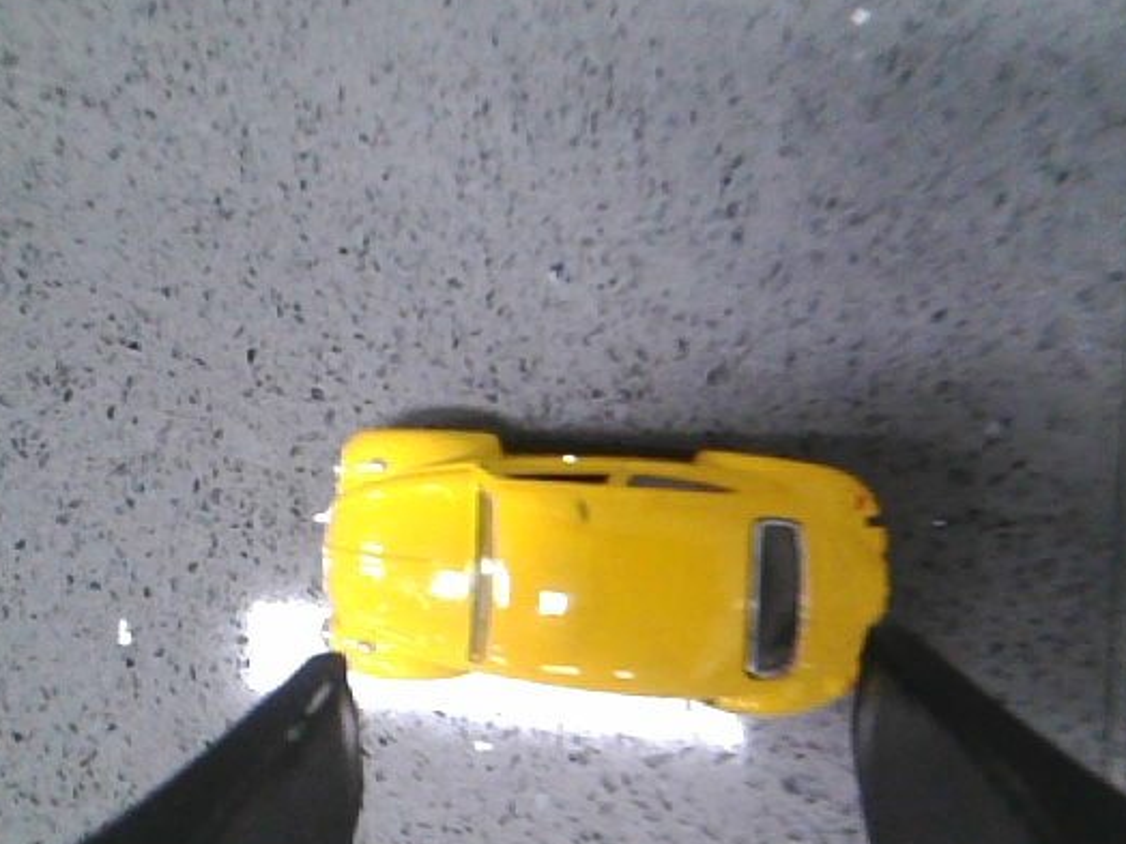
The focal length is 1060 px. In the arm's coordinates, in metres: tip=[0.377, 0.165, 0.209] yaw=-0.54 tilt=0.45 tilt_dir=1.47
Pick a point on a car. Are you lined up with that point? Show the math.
Car: pixel (720, 578)
Going straight down, the gripper lands at: (692, 641)
Error right in the picture ≈ 0.005 m
Error up in the picture ≈ 0.010 m
Picture right, in the arm's axes = (cos(yaw), sin(yaw)) = (cos(-0.54), sin(-0.54)) = (0.858, -0.514)
Picture up, in the arm's axes = (-sin(yaw), cos(yaw)) = (0.514, 0.858)
Move = error right * picture right + error up * picture up = 0.005 * (0.858, -0.514) + 0.010 * (0.514, 0.858) = (0.009, 0.006) m
New position = tip + move = (0.377, 0.165) + (0.009, 0.006) = (0.386, 0.171) m
Length of the move = sqrt(0.009^2 + 0.006^2) = 0.011 m
Lined up (within 0.02 m)? 0.011 < 0.02, so yes
